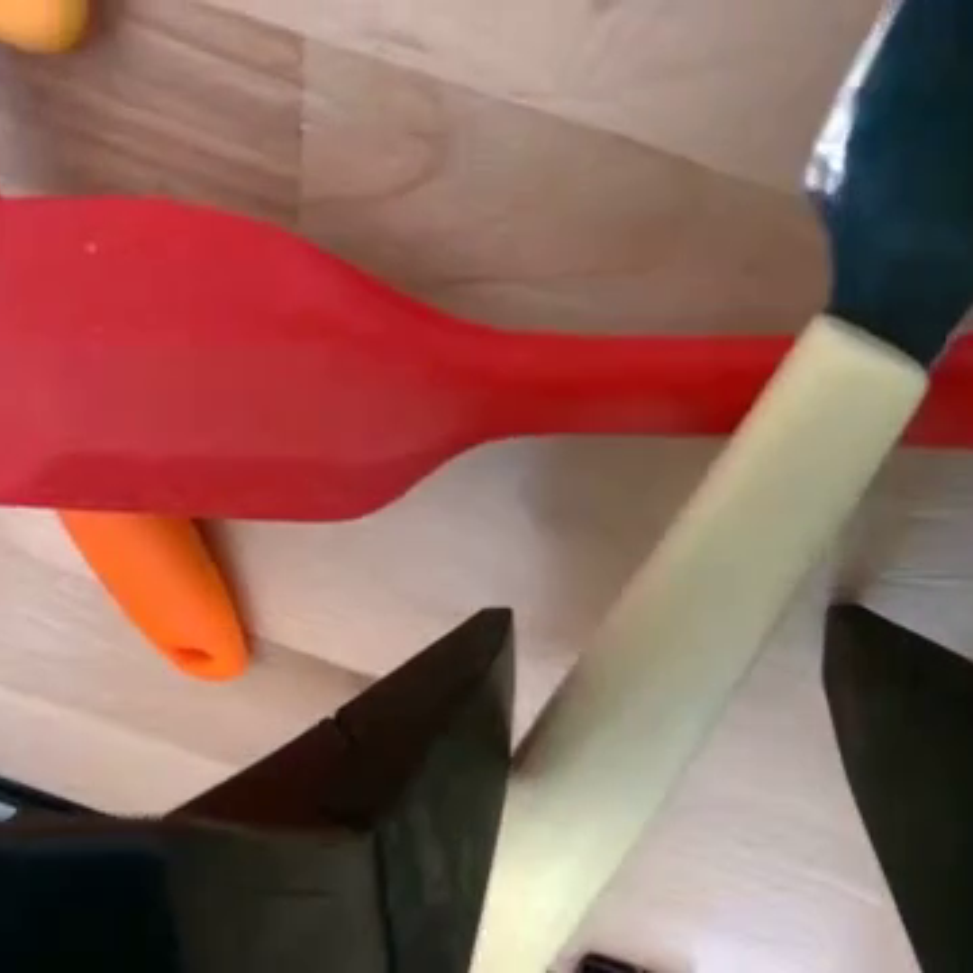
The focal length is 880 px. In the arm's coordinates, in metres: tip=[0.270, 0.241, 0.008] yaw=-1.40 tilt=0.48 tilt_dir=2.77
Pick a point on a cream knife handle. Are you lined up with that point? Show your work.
Cream knife handle: at (628, 717)
Spot straight below the gripper: (668, 644)
Offset right in the image: about -0.001 m
Offset up in the image: about 0.013 m, ignoring height (the point only appears below the landing spot because of the viewpoint)
Image right, in the arm's axes = (cos(yaw), sin(yaw)) = (cos(-1.40), sin(-1.40)) = (0.170, -0.985)
Image up, in the arm's axes = (-sin(yaw), cos(yaw)) = (0.985, 0.170)
Move = offset right * image right + offset up * image up = -0.001 * (0.170, -0.985) + 0.013 * (0.985, 0.170) = (0.013, 0.003) m
Goal = tip + move = (0.270, 0.241) + (0.013, 0.003) = (0.283, 0.244) m
Distance to move = sqrt(0.013^2 + 0.003^2) = 0.013 m
Lined up (within 0.02 m)? 0.013 < 0.02, so yes
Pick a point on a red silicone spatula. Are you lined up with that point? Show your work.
Red silicone spatula: at (141, 360)
Spot straight below the gripper: (668, 644)
Offset right in the image: about -0.056 m
Offset up in the image: about 0.037 m
Image right, in the arm's axes = (cos(yaw), sin(yaw)) = (cos(-1.40), sin(-1.40)) = (0.170, -0.985)
Image up, in the arm's axes = (-sin(yaw), cos(yaw)) = (0.985, 0.170)
Move = offset right * image right + offset up * image up = -0.056 * (0.170, -0.985) + 0.037 * (0.985, 0.170) = (0.027, 0.061) m
Goal = tip + move = (0.270, 0.241) + (0.027, 0.061) = (0.297, 0.302) m
Distance to move = sqrt(0.027^2 + 0.061^2) = 0.067 m
Lined up (within 0.02 m)? 0.067 >= 0.02, so no
